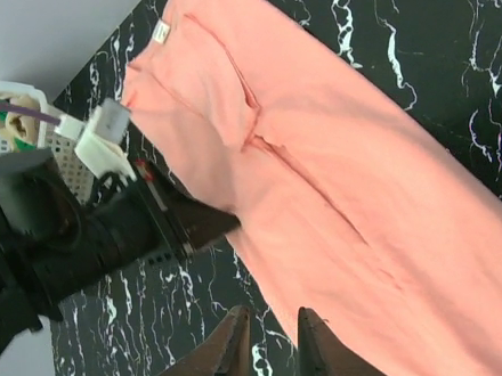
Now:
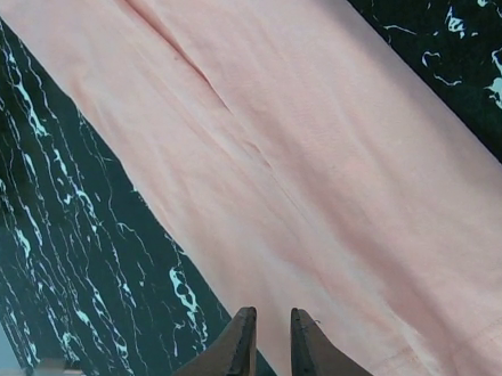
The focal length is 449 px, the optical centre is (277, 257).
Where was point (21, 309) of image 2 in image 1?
[84, 371]
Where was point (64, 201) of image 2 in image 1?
[165, 278]
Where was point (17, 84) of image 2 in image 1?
hidden
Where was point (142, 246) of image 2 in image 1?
hidden
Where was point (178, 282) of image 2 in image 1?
[259, 357]
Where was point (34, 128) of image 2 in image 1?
hidden
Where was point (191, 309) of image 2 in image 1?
out of view
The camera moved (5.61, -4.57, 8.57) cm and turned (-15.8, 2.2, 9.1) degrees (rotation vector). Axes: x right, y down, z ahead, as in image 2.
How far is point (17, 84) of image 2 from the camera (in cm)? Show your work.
Same point in image 1: hidden, so can't triangulate
Depth by eye ≈ 46.6 cm
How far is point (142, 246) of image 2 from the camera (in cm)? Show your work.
Same point in image 1: hidden, so can't triangulate
Depth by eye ≈ 41.7 cm
